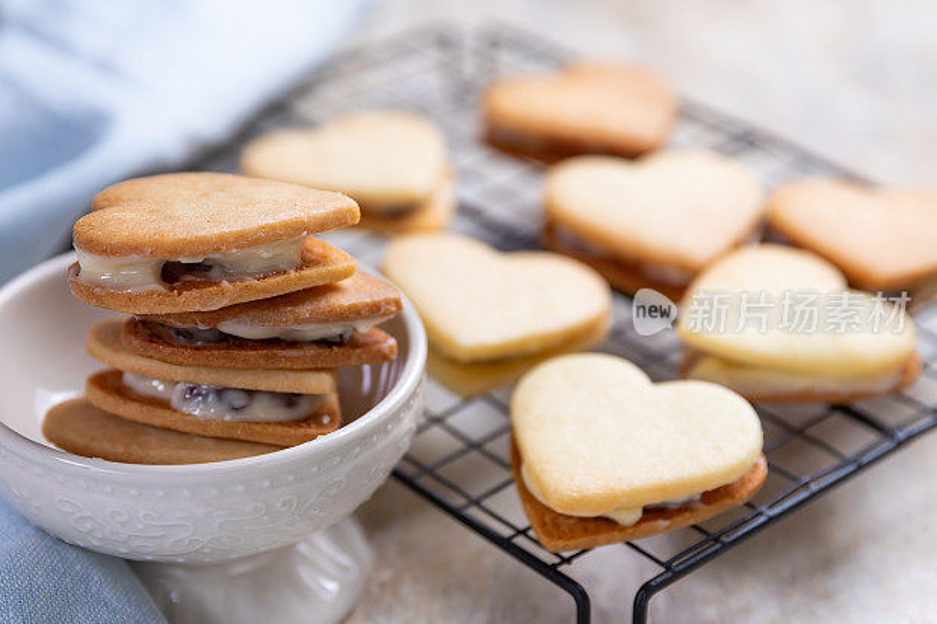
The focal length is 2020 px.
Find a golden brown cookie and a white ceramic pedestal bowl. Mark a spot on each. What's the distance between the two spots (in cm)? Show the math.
Golden brown cookie: pixel (216, 292), depth ~ 46.8 cm
White ceramic pedestal bowl: pixel (186, 517), depth ~ 47.1 cm
Difference in the image plane ~ 5.3 cm
Depth difference = 47.1 - 46.8 = 0.3 cm
Straight-line distance = sqrt(difference in the image plane**2 + depth difference**2) = sqrt(5.3**2 + 0.3**2) = 5.3 cm
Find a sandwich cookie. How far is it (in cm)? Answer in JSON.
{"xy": [206, 242], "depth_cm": 46.3}
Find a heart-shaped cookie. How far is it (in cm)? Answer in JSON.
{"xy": [627, 435], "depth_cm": 51.2}
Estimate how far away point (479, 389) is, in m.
0.578
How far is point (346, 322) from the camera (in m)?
0.485
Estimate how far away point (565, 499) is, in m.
0.492
